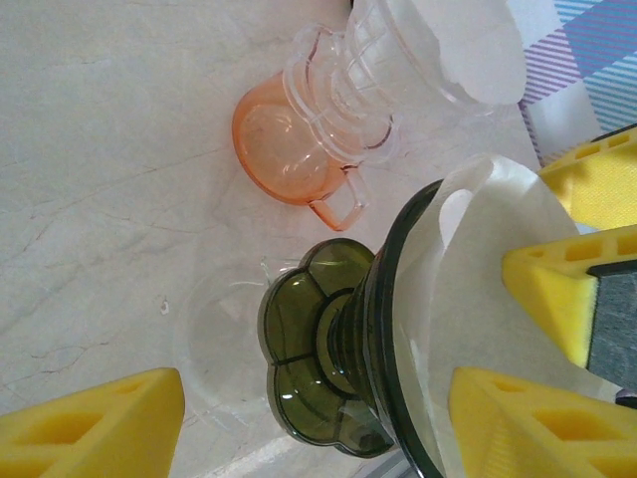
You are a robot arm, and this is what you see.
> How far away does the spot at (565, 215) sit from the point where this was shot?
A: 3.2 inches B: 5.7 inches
B
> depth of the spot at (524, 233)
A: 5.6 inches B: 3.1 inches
A
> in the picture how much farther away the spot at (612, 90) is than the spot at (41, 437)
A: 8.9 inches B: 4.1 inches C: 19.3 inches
C
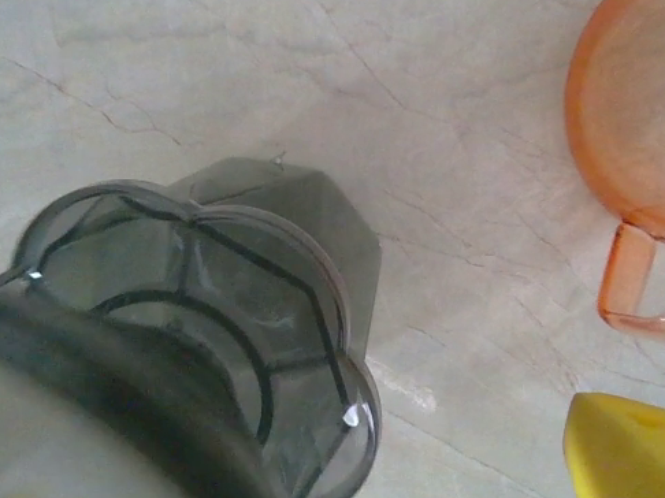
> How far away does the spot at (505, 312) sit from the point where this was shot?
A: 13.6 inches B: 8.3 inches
B
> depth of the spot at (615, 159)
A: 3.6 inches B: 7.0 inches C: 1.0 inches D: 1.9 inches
B
